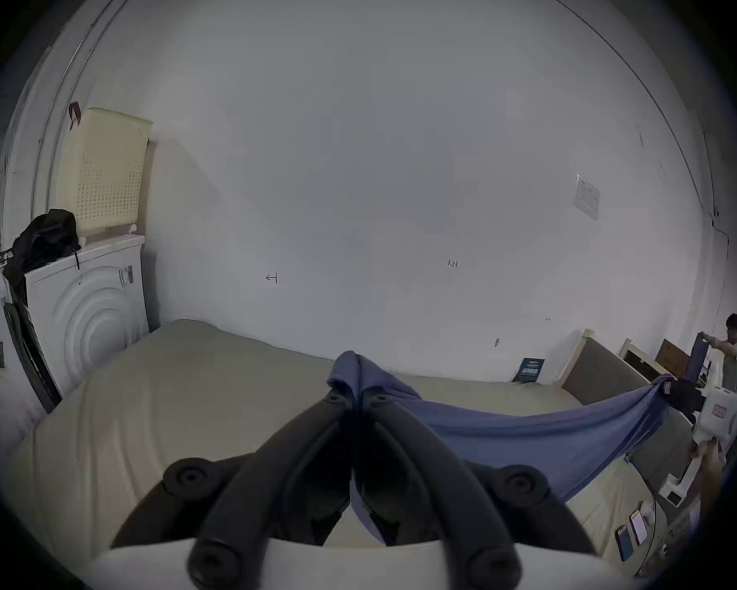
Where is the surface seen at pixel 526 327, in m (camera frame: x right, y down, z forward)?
(0.739, 0.158, 0.929)

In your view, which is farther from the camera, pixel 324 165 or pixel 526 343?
pixel 526 343

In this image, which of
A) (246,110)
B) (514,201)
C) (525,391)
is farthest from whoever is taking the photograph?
(525,391)

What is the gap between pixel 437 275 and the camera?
83.2 centimetres

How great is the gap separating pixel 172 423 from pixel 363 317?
2.345ft

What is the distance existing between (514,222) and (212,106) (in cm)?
129.2

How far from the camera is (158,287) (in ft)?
2.643

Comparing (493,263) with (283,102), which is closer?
(283,102)

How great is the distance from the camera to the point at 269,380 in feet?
2.226

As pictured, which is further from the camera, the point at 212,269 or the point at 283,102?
the point at 212,269

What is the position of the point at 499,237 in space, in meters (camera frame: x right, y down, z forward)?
(0.508, -0.216, 0.795)

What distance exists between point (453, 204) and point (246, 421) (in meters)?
0.931

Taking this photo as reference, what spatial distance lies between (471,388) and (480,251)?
1.849ft

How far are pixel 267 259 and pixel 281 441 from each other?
82.2 cm

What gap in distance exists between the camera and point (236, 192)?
0.706 metres

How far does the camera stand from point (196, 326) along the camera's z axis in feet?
2.602

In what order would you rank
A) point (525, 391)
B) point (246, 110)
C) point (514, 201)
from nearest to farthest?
point (246, 110) < point (514, 201) < point (525, 391)

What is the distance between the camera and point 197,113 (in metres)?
0.574

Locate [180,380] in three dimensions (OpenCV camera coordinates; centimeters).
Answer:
(-56.0, 26.3, 52.2)

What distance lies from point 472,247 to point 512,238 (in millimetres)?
191

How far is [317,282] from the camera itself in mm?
823

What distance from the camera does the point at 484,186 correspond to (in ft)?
2.398

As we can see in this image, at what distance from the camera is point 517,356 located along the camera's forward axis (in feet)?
3.195
